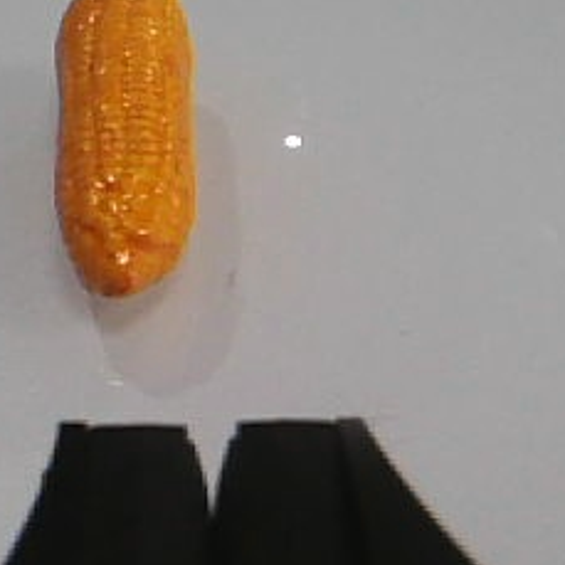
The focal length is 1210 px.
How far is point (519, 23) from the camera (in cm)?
44.8
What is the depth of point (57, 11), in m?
0.480
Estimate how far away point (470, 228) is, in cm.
35.7
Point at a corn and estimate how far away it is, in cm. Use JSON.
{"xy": [122, 53], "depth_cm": 36.8}
